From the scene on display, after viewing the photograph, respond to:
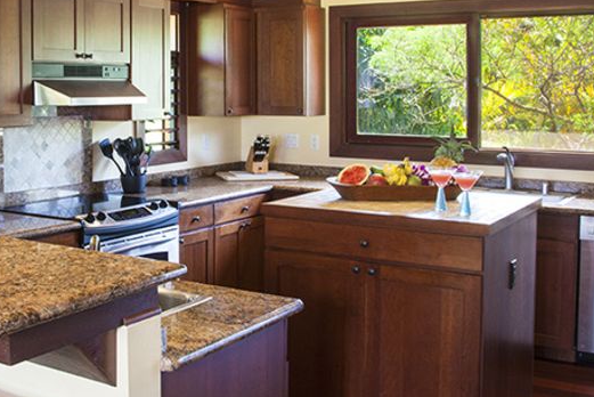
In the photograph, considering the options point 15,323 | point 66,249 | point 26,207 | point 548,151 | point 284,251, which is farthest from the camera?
point 548,151

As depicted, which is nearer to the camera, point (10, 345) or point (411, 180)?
point (10, 345)

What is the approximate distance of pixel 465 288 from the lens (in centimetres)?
354

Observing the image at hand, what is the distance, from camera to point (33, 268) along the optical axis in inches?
80.3

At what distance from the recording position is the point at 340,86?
6371 millimetres

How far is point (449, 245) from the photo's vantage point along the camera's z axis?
3553mm

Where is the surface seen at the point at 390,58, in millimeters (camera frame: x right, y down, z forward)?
(646, -980, 6248)

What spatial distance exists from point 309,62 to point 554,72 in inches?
62.0

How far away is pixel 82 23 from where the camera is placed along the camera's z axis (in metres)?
4.66

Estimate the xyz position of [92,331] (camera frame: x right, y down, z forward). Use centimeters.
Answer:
(-44, 29, 186)

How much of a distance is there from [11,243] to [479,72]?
416 centimetres

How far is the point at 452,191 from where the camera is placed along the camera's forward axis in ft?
13.0

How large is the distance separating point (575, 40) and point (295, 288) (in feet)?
9.18

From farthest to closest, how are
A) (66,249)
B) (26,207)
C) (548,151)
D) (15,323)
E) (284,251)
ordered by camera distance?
1. (548,151)
2. (26,207)
3. (284,251)
4. (66,249)
5. (15,323)

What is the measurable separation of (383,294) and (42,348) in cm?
213

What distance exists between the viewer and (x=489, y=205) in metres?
3.96

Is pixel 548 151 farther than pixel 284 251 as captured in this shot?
Yes

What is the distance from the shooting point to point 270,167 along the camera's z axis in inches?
263

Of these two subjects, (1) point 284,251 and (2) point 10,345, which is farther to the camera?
(1) point 284,251

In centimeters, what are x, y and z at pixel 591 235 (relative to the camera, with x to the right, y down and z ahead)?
(160, 20, 508)

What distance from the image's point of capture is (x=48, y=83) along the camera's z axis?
441 cm

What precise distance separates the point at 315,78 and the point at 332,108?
0.29 meters

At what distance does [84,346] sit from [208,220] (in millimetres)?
3297
